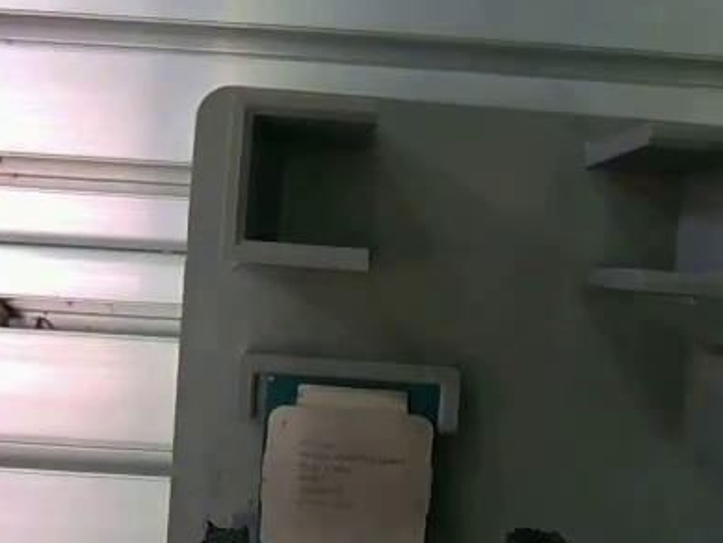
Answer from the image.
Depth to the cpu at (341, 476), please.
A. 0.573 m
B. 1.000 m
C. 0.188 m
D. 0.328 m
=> C
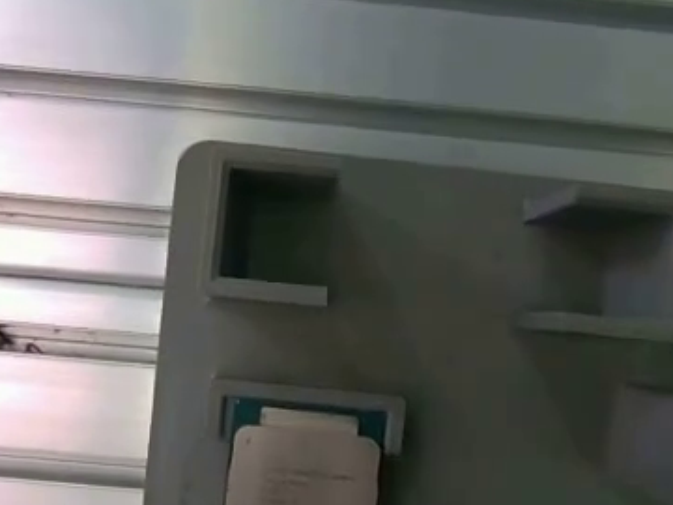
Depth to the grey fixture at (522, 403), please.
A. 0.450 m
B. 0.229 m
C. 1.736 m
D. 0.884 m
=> B
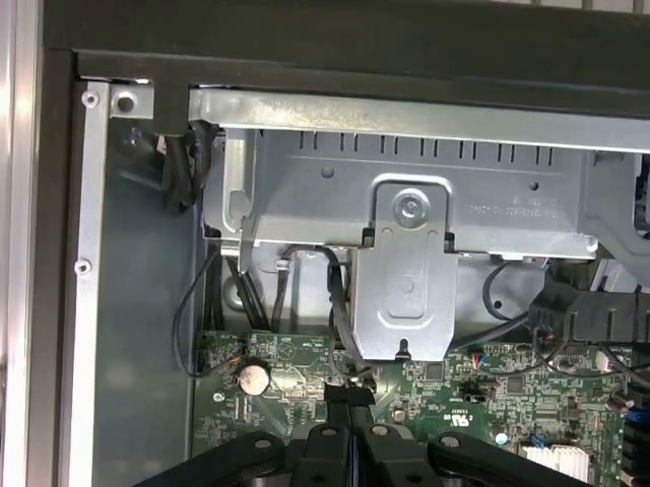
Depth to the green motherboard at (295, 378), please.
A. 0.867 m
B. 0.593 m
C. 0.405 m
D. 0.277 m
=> D
